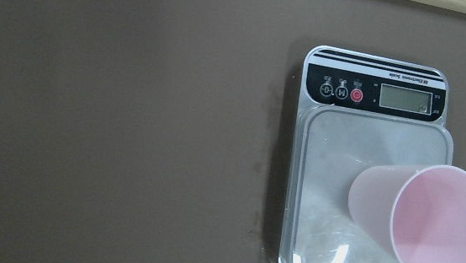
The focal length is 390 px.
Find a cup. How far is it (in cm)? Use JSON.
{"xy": [426, 212], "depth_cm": 31.0}
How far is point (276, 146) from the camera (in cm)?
35.2
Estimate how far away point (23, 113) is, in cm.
30.4
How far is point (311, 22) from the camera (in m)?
0.365
